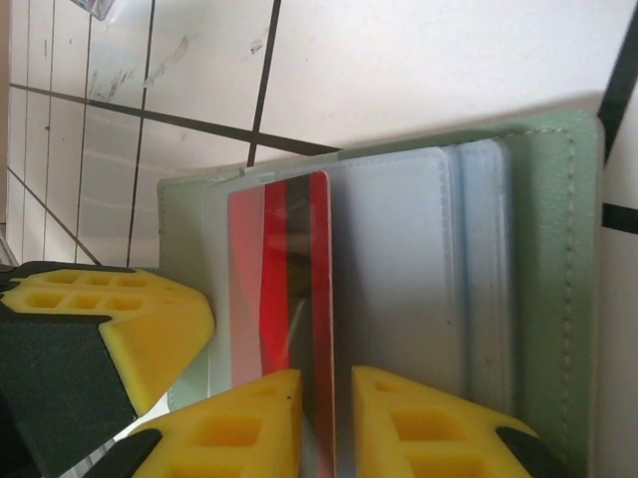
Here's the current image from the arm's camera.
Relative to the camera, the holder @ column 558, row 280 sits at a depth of 7.0 cm.
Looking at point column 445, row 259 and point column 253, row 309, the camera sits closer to point column 445, row 259.
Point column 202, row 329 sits 14.3 cm from the camera.
